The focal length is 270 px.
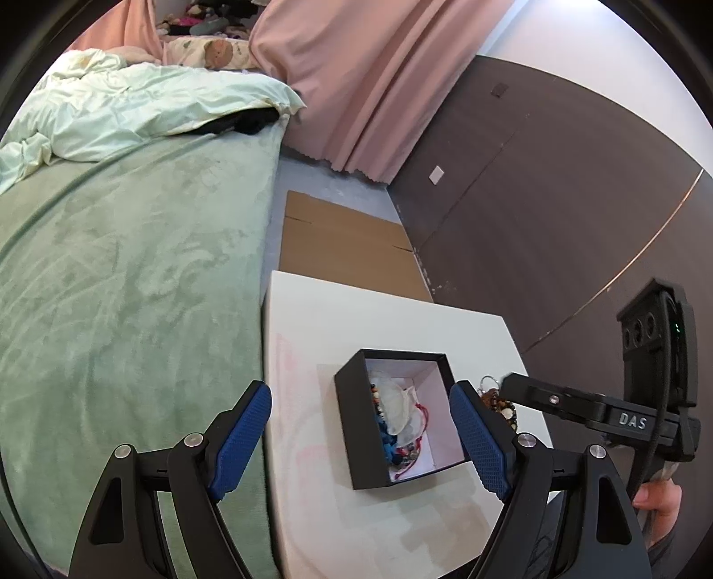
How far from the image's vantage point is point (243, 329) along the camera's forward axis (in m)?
0.255

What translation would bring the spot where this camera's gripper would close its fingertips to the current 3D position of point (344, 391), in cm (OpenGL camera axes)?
(-1.3, -4.0, -11.0)

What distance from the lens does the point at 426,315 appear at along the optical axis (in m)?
0.392

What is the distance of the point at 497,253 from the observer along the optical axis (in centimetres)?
91.8

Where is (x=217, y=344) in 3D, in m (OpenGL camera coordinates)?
(-0.131, -0.033, -0.229)

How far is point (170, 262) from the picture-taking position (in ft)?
0.813

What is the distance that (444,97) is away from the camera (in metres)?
1.205

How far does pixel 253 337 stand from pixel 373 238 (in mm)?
1126

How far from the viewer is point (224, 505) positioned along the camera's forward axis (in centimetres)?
15.0

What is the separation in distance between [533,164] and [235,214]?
1.016 m

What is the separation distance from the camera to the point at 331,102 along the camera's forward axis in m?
1.160

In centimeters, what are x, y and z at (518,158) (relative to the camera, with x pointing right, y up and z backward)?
(63.3, 59.8, -82.9)

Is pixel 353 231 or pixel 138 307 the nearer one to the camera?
pixel 138 307

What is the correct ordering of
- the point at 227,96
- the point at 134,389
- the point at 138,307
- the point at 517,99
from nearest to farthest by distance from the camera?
the point at 134,389 → the point at 138,307 → the point at 227,96 → the point at 517,99

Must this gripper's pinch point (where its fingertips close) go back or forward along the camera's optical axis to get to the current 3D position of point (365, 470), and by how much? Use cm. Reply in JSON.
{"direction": "forward", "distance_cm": 6.1}

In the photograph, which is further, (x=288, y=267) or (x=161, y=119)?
(x=288, y=267)

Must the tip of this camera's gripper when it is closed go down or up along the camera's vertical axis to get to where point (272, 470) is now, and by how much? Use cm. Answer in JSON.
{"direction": "down", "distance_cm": 9.5}

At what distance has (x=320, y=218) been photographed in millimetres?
1213

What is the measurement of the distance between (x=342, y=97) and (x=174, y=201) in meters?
1.307

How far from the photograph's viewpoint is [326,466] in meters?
0.206

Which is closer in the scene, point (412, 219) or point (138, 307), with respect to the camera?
point (138, 307)

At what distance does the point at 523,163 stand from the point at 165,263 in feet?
3.746

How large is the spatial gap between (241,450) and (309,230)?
1123mm

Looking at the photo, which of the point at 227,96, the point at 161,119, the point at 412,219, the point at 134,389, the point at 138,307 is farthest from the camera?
the point at 412,219

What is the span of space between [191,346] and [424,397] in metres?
0.243

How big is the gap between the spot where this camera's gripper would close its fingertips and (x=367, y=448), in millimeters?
97

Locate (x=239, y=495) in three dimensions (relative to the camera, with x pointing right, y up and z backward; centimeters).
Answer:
(-9.2, -14.4, -16.1)
